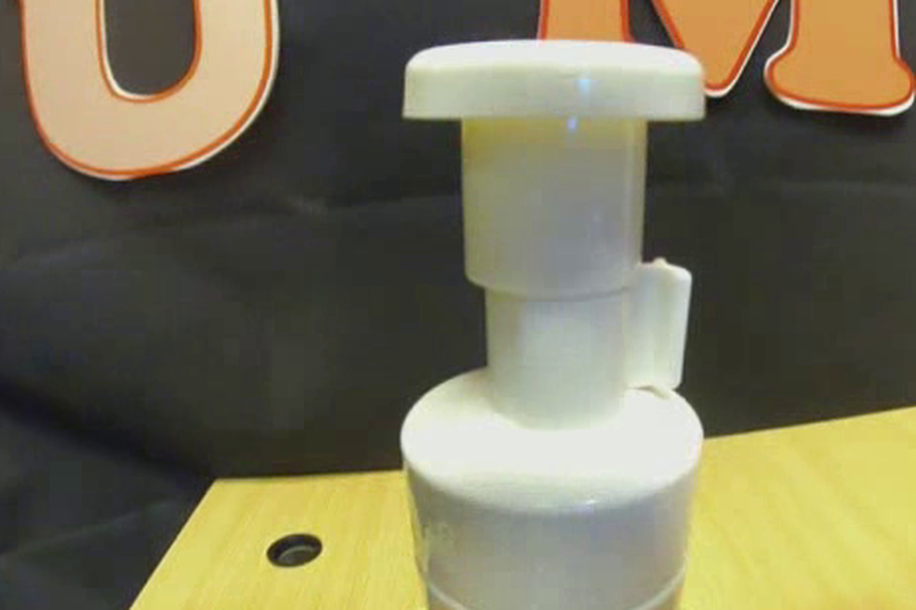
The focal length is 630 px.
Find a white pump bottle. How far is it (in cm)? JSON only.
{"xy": [545, 442], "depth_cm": 8.7}
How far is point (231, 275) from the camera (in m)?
0.511
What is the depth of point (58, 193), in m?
0.432
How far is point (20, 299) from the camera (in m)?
0.474
